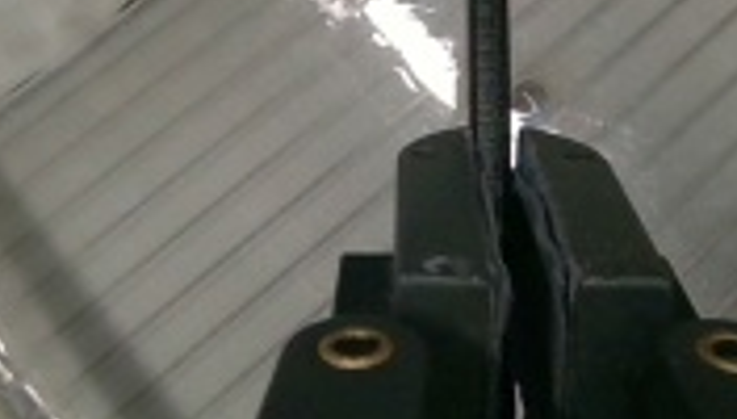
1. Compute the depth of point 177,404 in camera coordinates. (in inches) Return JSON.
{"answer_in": 7}
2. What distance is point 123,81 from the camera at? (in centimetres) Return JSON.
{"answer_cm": 20}
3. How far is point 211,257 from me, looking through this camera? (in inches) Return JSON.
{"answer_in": 7}
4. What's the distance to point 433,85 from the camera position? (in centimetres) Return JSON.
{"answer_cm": 19}
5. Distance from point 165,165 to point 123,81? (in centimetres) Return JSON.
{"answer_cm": 2}
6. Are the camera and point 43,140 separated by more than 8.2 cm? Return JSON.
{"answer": true}
